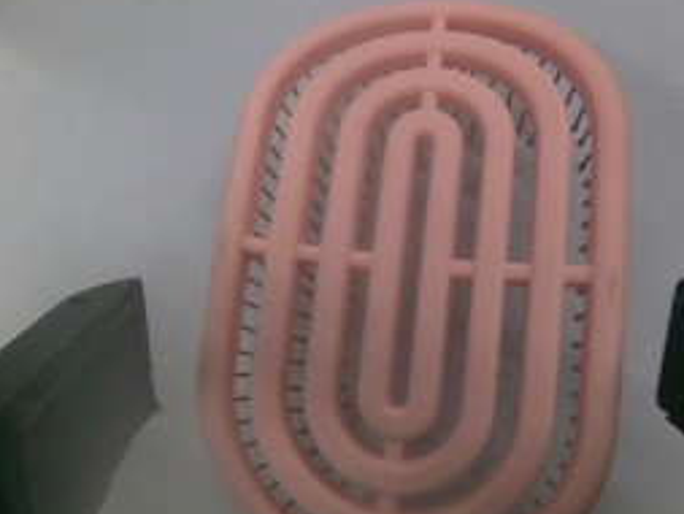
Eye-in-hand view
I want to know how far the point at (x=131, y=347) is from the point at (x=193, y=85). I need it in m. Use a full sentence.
The distance from the point at (x=131, y=347) to the point at (x=193, y=85) is 0.090 metres.
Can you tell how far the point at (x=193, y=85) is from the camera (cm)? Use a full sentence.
The camera sees the point at (x=193, y=85) at a depth of 15.4 centimetres.
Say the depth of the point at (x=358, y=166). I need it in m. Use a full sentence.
The depth of the point at (x=358, y=166) is 0.113 metres.
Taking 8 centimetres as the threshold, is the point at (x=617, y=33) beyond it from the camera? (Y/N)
Y
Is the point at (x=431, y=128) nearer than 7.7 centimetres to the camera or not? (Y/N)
N
